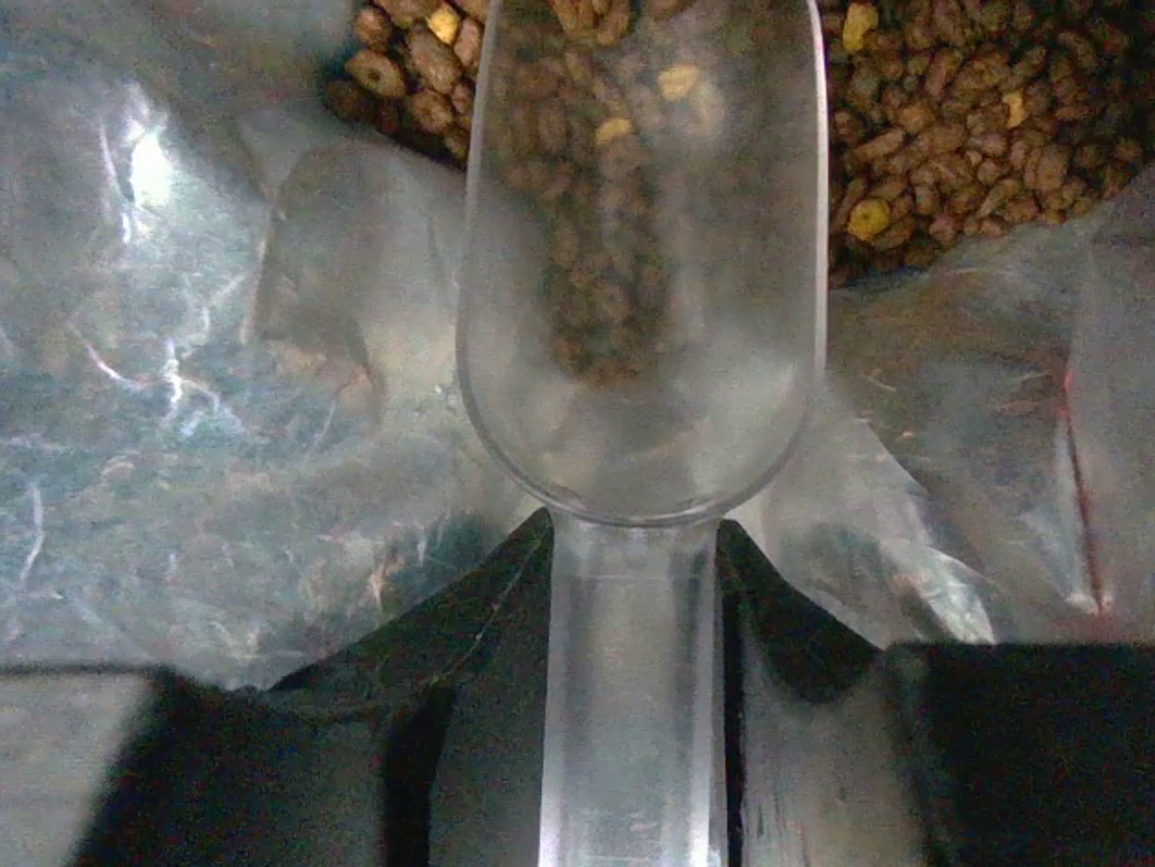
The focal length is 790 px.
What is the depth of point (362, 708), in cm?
5.8
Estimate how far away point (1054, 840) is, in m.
0.03
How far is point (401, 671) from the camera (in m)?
0.08
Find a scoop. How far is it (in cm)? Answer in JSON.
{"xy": [647, 175], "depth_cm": 13.6}
